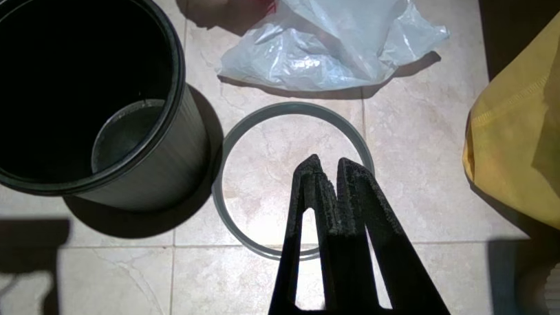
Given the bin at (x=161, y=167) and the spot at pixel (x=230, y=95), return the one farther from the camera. spot at pixel (x=230, y=95)
